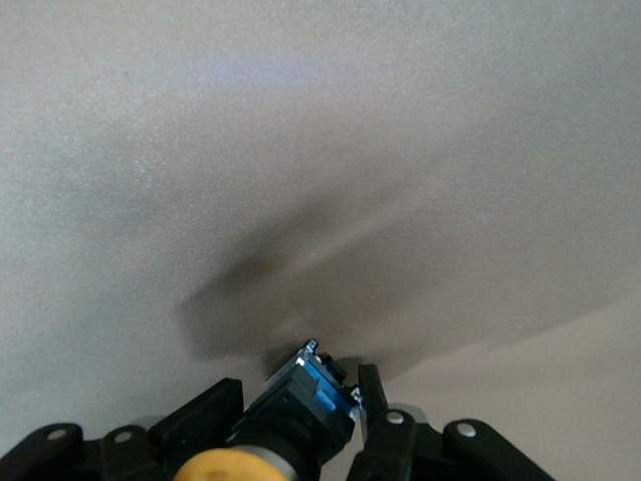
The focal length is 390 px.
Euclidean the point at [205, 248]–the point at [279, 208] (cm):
3
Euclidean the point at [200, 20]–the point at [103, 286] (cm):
10
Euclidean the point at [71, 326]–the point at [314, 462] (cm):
11
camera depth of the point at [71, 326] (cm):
15
